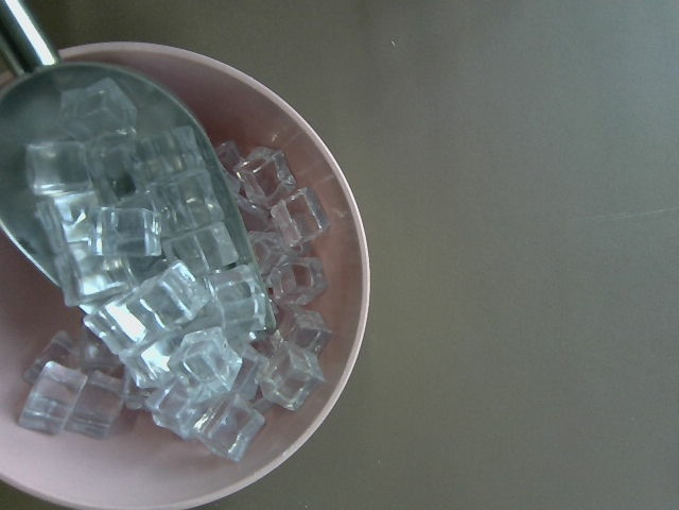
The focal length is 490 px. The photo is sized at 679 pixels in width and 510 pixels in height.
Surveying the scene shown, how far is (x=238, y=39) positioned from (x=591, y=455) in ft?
1.163

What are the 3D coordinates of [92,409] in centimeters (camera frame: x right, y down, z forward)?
(-12.4, 7.8, 24.5)

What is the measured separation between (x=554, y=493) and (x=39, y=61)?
37.6cm

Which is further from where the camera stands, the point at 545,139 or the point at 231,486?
the point at 545,139

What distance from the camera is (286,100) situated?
30.5 centimetres

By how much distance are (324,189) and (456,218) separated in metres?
0.113

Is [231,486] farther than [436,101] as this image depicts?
No

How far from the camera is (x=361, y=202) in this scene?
31.0cm

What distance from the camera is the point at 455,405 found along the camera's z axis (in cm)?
32.1

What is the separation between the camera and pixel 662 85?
32.1 centimetres

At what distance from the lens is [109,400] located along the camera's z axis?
9.79 inches

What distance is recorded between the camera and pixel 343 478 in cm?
31.8

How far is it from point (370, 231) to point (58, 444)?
202mm

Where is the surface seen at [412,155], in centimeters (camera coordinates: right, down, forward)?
(4.5, -6.2, 31.1)

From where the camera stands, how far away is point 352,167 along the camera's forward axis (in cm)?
30.9

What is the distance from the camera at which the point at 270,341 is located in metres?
0.247

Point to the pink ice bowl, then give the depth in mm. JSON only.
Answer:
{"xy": [160, 468], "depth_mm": 239}

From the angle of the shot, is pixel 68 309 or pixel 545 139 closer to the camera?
pixel 68 309
